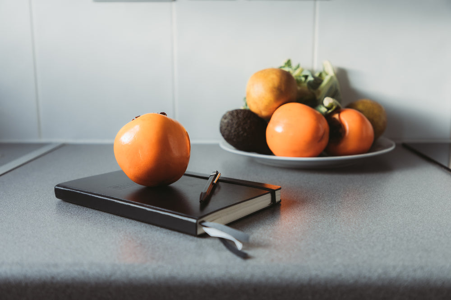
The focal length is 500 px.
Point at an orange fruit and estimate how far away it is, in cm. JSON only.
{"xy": [153, 149], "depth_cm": 49.8}
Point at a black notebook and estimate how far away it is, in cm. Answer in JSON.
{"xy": [170, 199], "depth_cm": 48.6}
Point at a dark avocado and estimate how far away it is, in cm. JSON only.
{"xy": [245, 131], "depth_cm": 69.2}
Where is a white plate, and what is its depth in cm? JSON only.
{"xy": [315, 161], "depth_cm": 65.4}
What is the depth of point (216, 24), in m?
0.868
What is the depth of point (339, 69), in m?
0.881
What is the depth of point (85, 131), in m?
0.905
